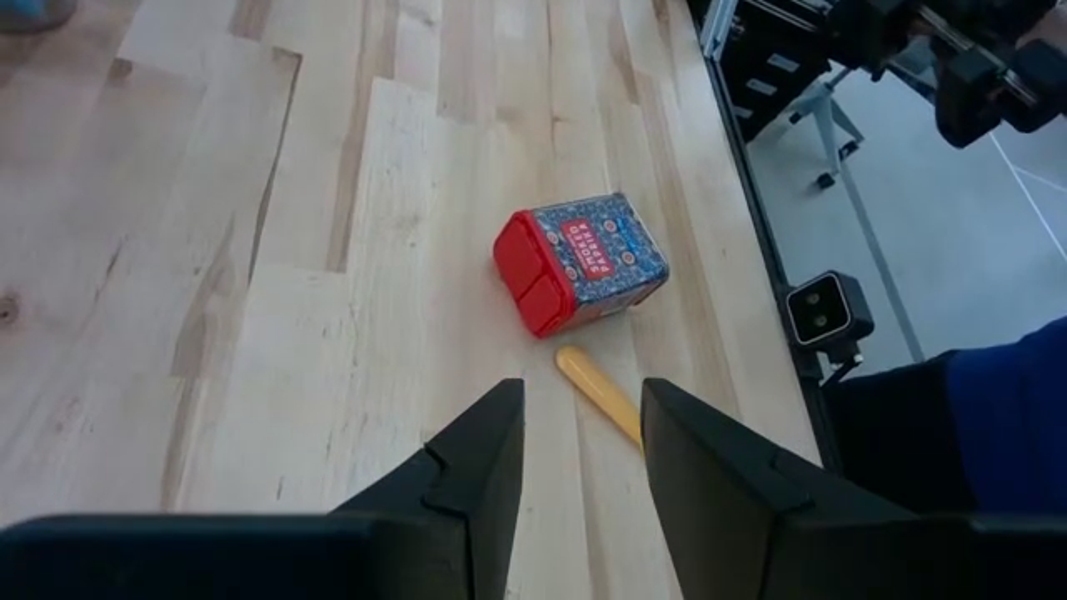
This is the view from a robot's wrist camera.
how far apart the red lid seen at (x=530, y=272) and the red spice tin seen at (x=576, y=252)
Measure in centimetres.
Approx. 2.8 cm.
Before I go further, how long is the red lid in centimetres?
Approx. 6.5 cm.
